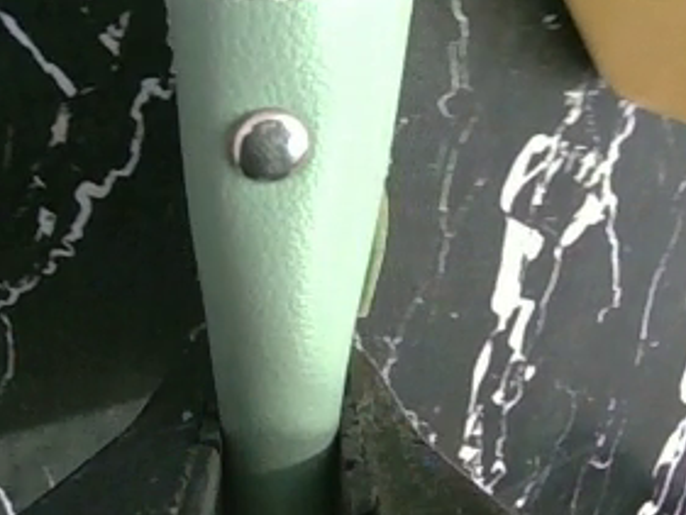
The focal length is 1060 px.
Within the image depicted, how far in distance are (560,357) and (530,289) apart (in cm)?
3.8

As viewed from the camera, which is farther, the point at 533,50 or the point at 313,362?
the point at 533,50

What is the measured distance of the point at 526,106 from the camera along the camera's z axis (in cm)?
23.9

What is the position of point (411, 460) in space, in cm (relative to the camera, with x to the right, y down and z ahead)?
(0.6, 1.9, 9.9)

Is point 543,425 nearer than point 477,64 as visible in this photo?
No

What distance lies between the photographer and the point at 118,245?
166 millimetres

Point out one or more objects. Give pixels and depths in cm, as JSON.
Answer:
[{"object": "card holder", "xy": [289, 150], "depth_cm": 8.8}]

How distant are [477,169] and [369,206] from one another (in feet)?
0.461

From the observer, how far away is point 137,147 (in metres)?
0.162

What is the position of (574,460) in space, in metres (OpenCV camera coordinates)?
(0.073, 0.064, 0.341)

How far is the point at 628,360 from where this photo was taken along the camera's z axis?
34.2cm

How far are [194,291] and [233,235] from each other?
0.092m

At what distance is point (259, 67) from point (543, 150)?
0.178 meters

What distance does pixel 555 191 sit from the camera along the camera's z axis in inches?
10.43

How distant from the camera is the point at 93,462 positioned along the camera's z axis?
0.096 m

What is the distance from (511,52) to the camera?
0.226 meters

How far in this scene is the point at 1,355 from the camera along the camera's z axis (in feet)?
0.517
